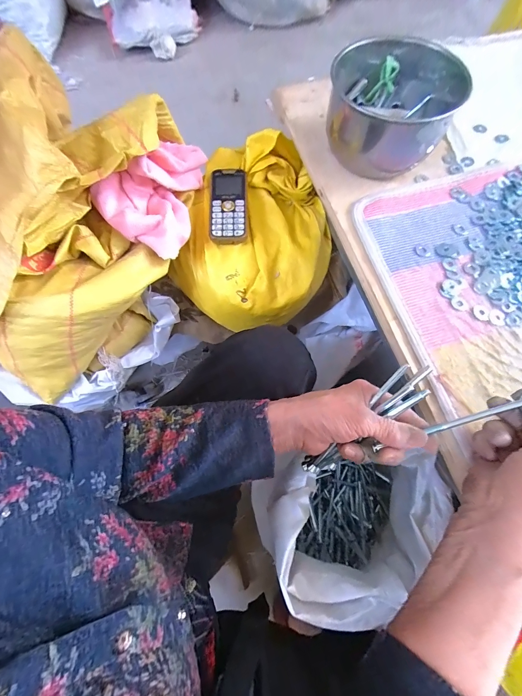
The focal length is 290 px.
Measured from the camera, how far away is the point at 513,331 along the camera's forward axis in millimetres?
336

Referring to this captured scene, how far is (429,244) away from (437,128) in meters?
0.14

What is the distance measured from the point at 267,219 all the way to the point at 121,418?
37.3cm

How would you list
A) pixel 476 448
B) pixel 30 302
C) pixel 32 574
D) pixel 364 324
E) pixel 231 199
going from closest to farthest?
pixel 32 574, pixel 476 448, pixel 30 302, pixel 231 199, pixel 364 324

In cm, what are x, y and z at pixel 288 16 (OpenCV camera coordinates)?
(17.6, -210.4, 185.8)

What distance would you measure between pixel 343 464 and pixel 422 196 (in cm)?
48.6

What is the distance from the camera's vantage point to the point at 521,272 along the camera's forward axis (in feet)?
1.16

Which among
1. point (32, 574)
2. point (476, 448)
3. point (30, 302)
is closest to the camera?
point (32, 574)

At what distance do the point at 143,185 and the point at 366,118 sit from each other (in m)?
0.32

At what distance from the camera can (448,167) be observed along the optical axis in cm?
43.5

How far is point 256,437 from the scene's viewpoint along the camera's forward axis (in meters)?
0.28

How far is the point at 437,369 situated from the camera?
0.32 metres

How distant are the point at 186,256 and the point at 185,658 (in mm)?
482

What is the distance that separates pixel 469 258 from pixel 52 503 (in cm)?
49.5

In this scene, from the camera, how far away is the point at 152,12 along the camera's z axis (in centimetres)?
140.6

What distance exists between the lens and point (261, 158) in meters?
0.48

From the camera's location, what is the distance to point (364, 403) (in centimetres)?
27.4

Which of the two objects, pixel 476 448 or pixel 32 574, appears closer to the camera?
pixel 32 574

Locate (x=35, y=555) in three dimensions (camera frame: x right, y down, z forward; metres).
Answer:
(-0.143, 0.132, 0.186)

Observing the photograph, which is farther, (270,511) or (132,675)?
(270,511)

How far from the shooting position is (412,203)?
40.1 cm

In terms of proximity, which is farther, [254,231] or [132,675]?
[254,231]

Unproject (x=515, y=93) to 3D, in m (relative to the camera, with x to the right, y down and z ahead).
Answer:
(0.419, -0.419, 0.483)
